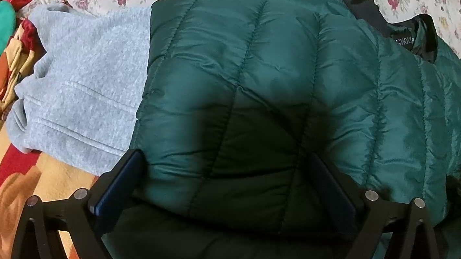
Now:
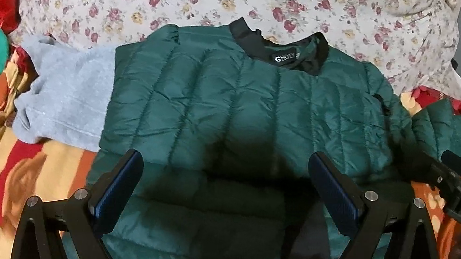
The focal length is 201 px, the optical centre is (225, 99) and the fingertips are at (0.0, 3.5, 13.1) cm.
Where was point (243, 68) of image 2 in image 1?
[380, 51]
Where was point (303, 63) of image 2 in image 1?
[422, 53]
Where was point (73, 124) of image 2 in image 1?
[77, 130]
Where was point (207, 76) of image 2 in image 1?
[334, 62]
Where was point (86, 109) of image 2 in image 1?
[100, 104]
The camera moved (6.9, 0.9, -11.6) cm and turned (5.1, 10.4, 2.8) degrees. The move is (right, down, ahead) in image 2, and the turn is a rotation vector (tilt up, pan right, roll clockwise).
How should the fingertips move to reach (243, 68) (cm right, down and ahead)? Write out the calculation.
Match in image 1: (380, 51)
Lens distortion: too large to triangulate
Estimated depth ≈ 25.6 cm
Right of the camera = (x − centre x) × depth / focal length = (243 − 225) × 25.6 / 201 = 2.3 cm
Down from the camera = (y − centre y) × depth / focal length = (68 − 99) × 25.6 / 201 = -3.9 cm
From the fingertips = (right, down, depth) − fingertips = (2.3, -3.9, 25.6) − (0.0, 3.5, 13.1) = (2.3, -7.4, 12.5) cm
If I closed now, would that point be between the fingertips? no
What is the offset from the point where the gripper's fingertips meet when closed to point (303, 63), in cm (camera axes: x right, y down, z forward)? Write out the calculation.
Match in image 1: (422, 53)
Lens distortion: too large to triangulate
Estimated depth ≈ 29.8 cm
Right of the camera ≈ 12.3 cm
Down from the camera ≈ -5.6 cm
From the fingertips = (right, down, depth) − fingertips = (12.3, -5.6, 29.8) − (0.0, 3.5, 13.1) = (12.3, -9.1, 16.7) cm
If I closed now, would that point be between the fingertips? no
